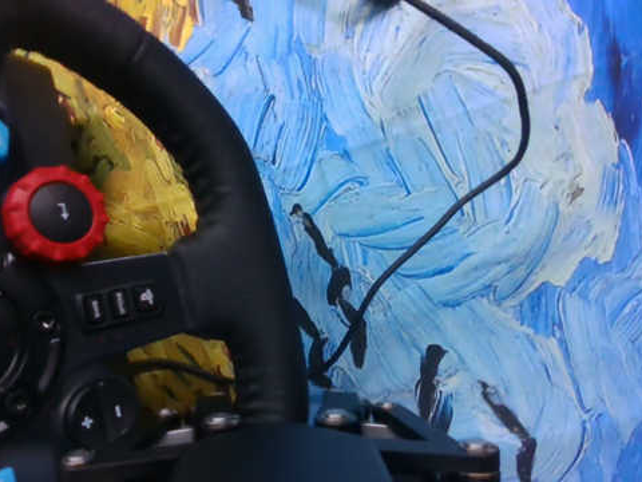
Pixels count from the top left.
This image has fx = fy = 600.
What is the depth value of the point at (246,110)?
a) 73 centimeters
b) 17 centimeters
c) 35 centimeters
c
What's the z-distance of the point at (6,42) from the camera?
a) 21 centimeters
b) 45 centimeters
a
Is the camera more than 57 centimeters away from the point at (557,281)?
a) Yes
b) No
b
Range to the point at (511,31)?
a) 34 centimeters
b) 58 centimeters
c) 12 centimeters
d) 20 centimeters
a
Which object, the point at (262,111) or the point at (142,97), has more distance to the camera?
a) the point at (262,111)
b) the point at (142,97)
a
Looking at this photo, what's the depth of the point at (562,331)?
a) 34 centimeters
b) 66 centimeters
c) 129 centimeters
a
Kindly provide the distance between the point at (562,331) and the point at (557,281).
a) 5 centimeters
b) 3 centimeters
b
